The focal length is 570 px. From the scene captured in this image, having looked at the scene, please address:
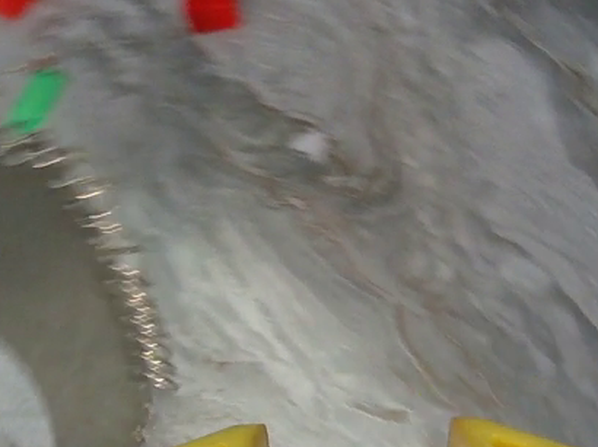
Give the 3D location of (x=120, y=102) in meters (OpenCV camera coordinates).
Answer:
(-0.108, -0.073, 0.358)

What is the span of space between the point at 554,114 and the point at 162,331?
9.16 inches

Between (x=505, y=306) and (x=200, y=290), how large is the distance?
0.485 ft

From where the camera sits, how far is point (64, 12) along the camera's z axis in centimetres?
40.8

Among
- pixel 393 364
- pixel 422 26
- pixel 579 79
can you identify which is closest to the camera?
pixel 393 364

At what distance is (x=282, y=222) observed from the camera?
0.978 ft

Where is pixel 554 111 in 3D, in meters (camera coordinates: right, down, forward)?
(0.139, -0.061, 0.298)

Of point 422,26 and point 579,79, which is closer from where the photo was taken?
point 579,79

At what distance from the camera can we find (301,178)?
1.011 ft

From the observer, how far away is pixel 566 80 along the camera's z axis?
1.001 feet

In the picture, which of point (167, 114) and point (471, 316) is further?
point (167, 114)

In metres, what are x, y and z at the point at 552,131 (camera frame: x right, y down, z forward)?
(0.135, -0.049, 0.292)

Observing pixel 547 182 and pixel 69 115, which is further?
pixel 69 115

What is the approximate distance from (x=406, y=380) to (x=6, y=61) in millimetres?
331

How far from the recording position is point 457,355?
249 millimetres

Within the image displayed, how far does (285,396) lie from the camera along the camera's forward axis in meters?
0.256

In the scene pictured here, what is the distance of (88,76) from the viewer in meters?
0.374

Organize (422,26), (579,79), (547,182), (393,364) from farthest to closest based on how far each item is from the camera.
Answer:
(422,26)
(579,79)
(547,182)
(393,364)

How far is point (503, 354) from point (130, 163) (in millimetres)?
226

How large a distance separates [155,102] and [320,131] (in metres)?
0.105

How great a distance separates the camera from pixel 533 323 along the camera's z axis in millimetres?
248

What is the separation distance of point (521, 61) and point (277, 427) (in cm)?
23.8

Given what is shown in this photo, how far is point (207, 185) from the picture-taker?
318 mm
